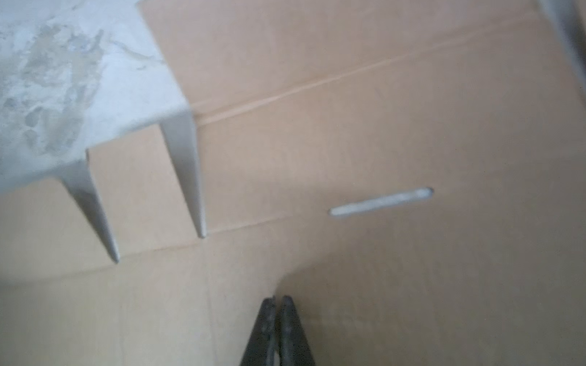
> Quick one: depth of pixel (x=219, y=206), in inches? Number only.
4.4
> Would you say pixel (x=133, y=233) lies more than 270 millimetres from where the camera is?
no
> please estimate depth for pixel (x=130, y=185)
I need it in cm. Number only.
11.2
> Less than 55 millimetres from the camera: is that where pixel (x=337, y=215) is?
no
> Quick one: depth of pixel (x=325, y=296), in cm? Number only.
9.7
